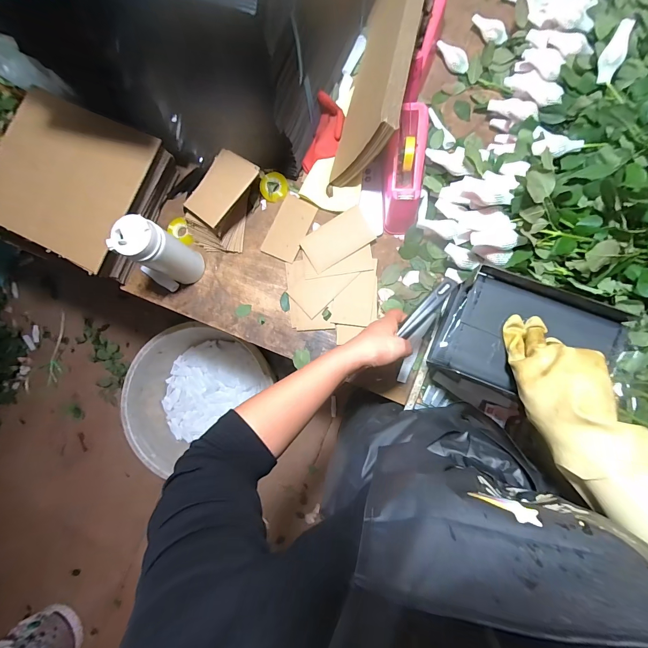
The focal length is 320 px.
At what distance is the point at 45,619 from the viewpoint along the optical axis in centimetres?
146.1

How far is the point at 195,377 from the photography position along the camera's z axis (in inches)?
48.64

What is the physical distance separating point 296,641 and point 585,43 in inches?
34.73

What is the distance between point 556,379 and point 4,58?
1130 mm

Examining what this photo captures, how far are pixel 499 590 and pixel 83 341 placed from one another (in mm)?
1869

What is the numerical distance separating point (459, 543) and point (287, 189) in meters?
0.643

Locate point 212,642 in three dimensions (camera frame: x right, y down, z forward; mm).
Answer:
(-59, 169, 168)

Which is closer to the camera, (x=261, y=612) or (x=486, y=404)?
(x=261, y=612)

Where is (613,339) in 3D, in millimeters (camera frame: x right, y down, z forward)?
(394, 21, 430)

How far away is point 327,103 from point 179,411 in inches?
45.52

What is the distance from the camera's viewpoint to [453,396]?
576 millimetres

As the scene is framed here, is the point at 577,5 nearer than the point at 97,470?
Yes

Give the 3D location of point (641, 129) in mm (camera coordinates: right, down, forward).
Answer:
(494, -302, 491)

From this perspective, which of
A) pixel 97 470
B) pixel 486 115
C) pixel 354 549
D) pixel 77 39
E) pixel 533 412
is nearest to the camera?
pixel 354 549

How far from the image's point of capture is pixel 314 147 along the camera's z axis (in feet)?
2.156

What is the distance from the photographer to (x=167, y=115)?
1.826 ft

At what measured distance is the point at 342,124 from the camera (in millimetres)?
652

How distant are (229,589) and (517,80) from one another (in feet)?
2.610

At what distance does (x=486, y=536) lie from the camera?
0.715 ft

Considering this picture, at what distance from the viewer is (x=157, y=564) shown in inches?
9.26

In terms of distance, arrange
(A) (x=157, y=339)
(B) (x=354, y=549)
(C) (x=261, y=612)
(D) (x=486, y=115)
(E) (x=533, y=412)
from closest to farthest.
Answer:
(C) (x=261, y=612) → (B) (x=354, y=549) → (E) (x=533, y=412) → (D) (x=486, y=115) → (A) (x=157, y=339)

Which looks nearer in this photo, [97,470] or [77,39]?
[77,39]

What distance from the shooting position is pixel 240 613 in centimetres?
18.1
